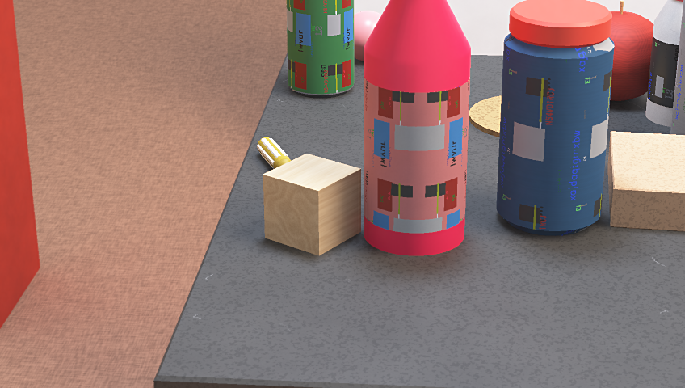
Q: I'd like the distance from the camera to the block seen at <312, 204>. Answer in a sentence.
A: The depth is 79.9 cm.
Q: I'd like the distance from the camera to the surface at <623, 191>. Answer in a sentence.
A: The depth is 83.4 cm.
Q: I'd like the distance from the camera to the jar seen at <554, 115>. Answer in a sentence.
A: The depth is 79.7 cm.
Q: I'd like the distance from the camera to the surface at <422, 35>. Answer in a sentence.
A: The depth is 76.2 cm.
